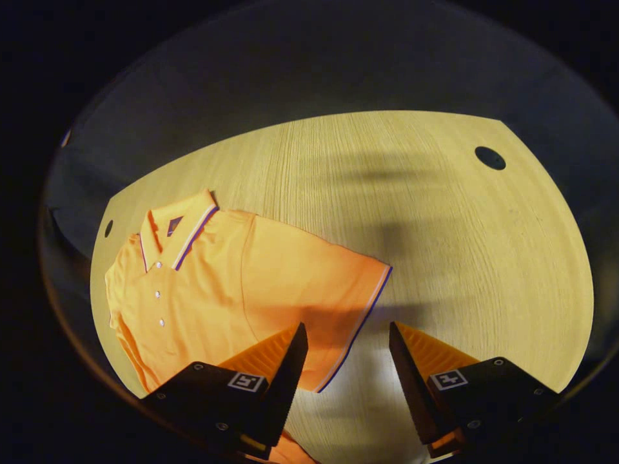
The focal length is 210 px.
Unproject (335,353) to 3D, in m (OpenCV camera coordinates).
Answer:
(0.018, 0.117, 0.148)

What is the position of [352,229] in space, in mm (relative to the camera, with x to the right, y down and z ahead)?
(41, -3, 197)

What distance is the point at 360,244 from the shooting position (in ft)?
0.617

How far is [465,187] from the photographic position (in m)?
0.188

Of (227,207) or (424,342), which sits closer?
(424,342)

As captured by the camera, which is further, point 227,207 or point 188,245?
point 227,207

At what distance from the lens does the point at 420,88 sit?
219 mm

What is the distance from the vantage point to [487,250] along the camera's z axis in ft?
0.493

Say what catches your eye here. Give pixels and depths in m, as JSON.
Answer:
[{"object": "striped collar", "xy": [178, 225], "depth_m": 0.236}, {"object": "wooden table", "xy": [445, 245], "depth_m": 0.166}, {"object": "orange polo shirt", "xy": [207, 290], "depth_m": 0.190}]

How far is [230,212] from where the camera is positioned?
0.769 ft

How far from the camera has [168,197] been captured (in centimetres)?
30.2

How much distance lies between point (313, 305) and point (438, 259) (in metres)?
0.124

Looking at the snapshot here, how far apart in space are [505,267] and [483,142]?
23.8 cm

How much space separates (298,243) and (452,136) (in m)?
0.291

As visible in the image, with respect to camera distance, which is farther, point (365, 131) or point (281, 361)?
point (365, 131)

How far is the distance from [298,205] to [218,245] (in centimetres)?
10.2

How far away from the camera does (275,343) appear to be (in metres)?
0.116

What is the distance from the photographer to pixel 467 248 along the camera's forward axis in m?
0.158
